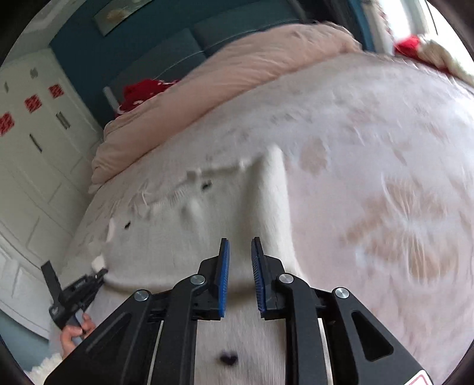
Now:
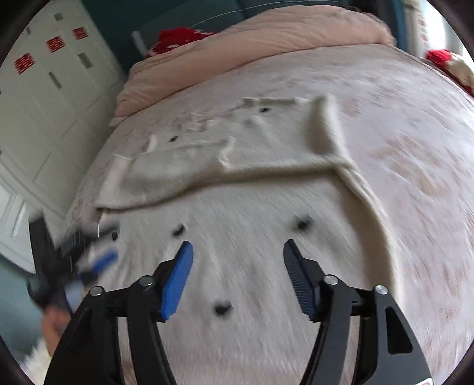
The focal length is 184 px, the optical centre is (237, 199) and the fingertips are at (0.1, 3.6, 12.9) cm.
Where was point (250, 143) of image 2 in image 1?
[182, 244]
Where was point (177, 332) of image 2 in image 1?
out of view
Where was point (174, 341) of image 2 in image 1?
out of view
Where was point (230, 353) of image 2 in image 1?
out of view
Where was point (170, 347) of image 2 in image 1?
out of view
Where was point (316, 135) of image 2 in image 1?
[250, 226]
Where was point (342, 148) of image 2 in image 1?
[282, 244]
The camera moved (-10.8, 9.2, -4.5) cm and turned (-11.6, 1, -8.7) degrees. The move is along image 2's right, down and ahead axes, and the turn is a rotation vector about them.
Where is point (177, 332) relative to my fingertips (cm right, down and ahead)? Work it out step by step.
In image 1: out of view, so can't triangulate
Estimated depth ~ 15.5 cm
Right of the camera ~ -6.6 cm
Down from the camera ~ 14.5 cm
Offset = (right, down, depth) - fingertips = (-6.6, 14.5, 15.5) - (0.1, 3.6, 12.9) = (-6.7, 10.9, 2.6) cm
If I closed now, would that point be between the fingertips? no
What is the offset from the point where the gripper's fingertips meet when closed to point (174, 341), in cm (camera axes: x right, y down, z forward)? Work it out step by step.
In image 1: out of view, so can't triangulate
Estimated depth ~ 14.8 cm
Right of the camera ~ -7.0 cm
Down from the camera ~ 15.6 cm
Offset = (right, down, depth) - fingertips = (-7.0, 15.6, 14.8) - (0.1, 3.6, 12.9) = (-7.1, 12.0, 1.9) cm
If I closed now, would that point be between the fingertips? no
